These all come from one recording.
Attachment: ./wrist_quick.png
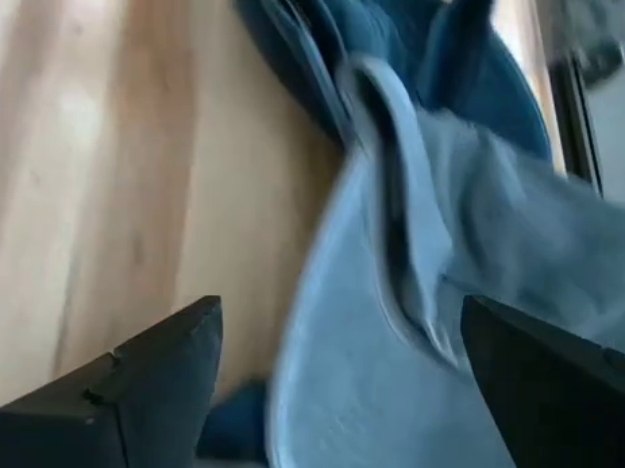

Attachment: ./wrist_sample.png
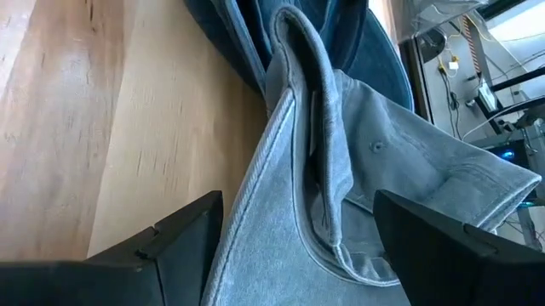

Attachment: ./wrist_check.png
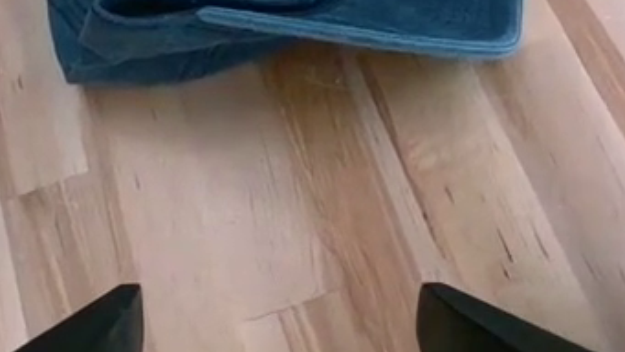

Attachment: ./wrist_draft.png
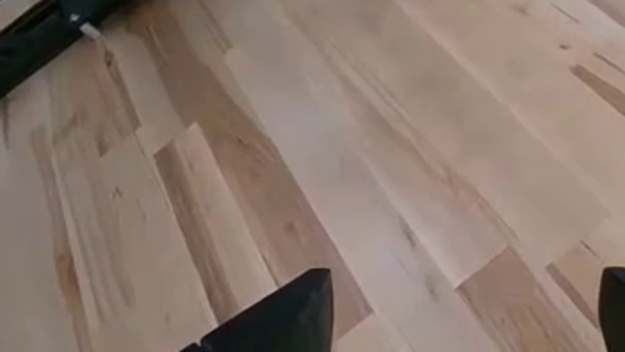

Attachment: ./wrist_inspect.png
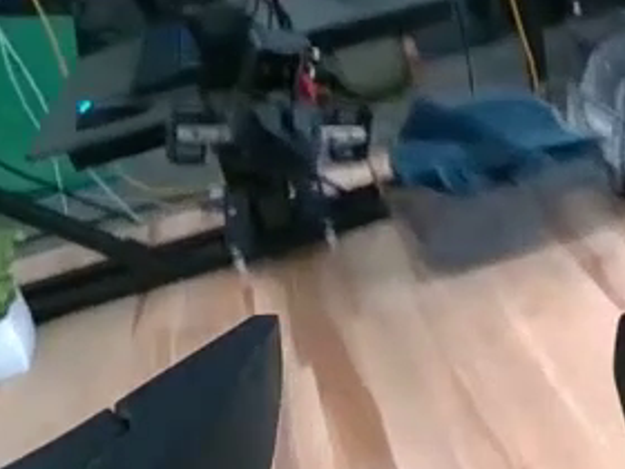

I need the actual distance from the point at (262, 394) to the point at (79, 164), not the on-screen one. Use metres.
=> 1.241 meters
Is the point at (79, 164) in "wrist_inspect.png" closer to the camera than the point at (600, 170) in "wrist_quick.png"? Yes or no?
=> no
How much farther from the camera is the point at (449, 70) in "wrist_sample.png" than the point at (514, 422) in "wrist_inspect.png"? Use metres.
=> 2.614 meters
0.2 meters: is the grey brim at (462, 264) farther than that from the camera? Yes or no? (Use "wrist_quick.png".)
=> yes
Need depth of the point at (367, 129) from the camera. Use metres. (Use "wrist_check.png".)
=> 0.270 meters
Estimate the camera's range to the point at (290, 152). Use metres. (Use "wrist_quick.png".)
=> 0.253 meters
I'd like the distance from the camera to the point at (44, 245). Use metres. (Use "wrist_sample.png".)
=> 0.121 meters
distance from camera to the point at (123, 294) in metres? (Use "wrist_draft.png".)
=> 0.430 meters
